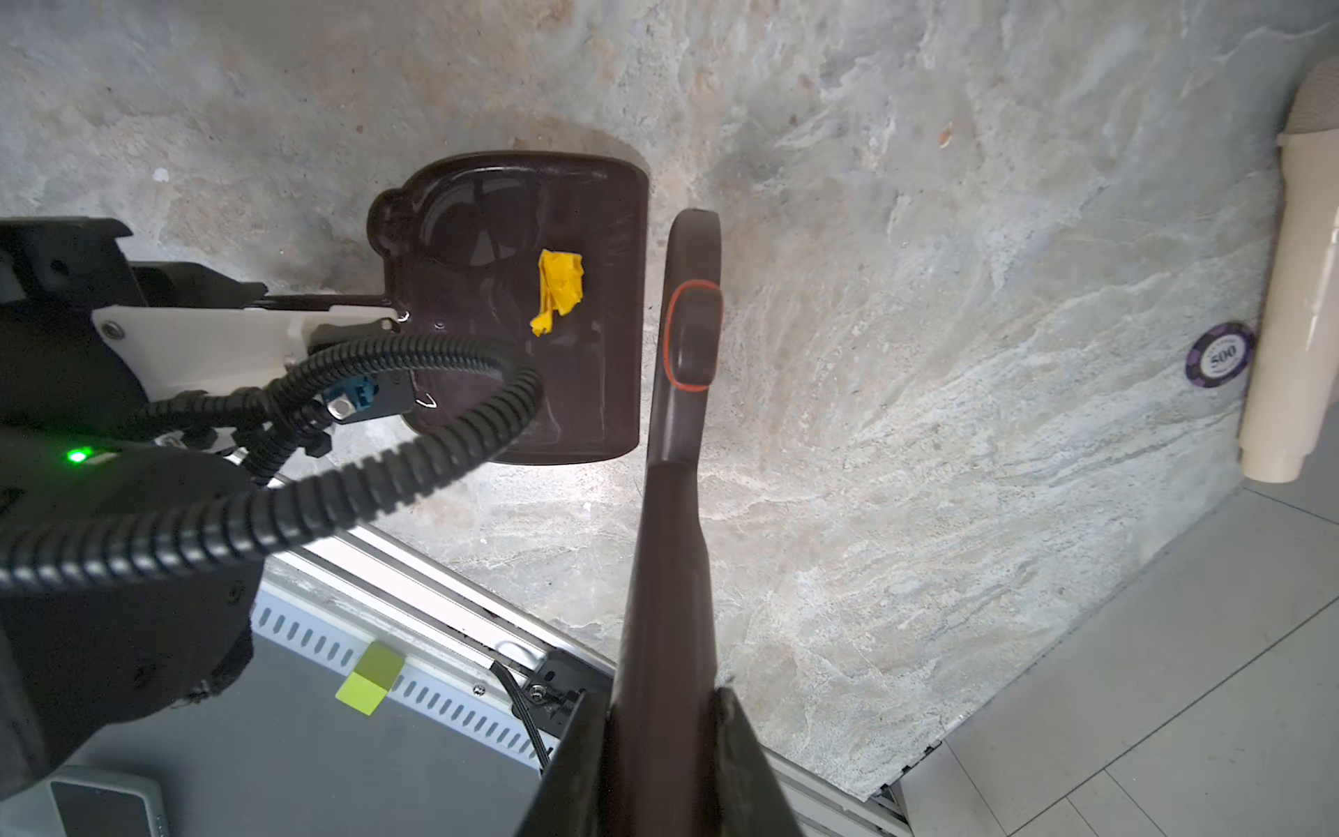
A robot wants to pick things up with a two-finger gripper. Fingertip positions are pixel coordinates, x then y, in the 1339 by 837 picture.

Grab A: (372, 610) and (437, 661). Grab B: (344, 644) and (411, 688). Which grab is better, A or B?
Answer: B

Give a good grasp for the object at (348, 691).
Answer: [[349, 647], [407, 683]]

